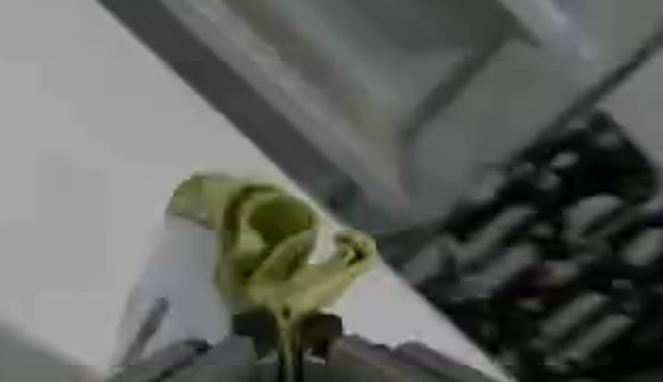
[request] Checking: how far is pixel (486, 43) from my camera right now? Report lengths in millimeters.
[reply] Pixel (486, 43) sits about 1448 mm away.
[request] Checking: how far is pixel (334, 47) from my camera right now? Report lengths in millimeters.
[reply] Pixel (334, 47) sits about 1459 mm away.
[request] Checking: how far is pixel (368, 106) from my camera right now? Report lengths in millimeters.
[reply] Pixel (368, 106) sits about 1433 mm away.
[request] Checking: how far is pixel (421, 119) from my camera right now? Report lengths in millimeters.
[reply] Pixel (421, 119) sits about 1432 mm away.
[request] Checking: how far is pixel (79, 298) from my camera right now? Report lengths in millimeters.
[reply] Pixel (79, 298) sits about 349 mm away.
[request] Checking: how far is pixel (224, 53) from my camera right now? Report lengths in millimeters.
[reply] Pixel (224, 53) sits about 1065 mm away.
